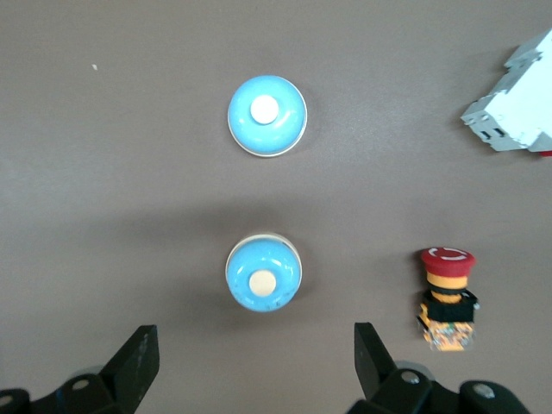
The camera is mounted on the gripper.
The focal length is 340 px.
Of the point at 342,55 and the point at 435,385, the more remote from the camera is the point at 342,55.
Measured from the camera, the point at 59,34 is 273 mm away.
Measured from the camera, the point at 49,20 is 272 mm away.
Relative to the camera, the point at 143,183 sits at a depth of 284 mm.
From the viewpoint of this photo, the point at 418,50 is 265 mm away.
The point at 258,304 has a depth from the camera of 258 mm.
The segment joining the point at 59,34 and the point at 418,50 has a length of 293 mm.
